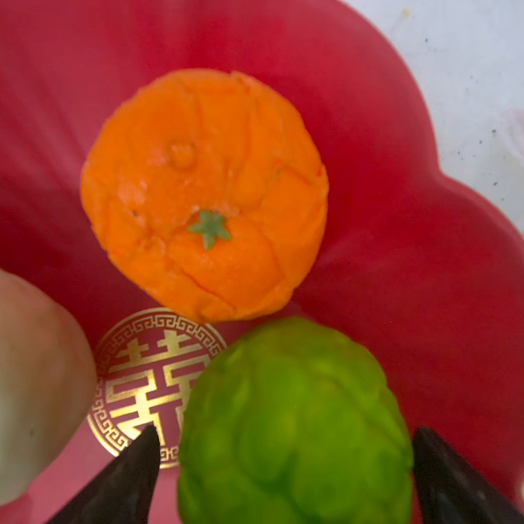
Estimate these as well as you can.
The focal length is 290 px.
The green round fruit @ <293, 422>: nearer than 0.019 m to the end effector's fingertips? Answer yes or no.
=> No
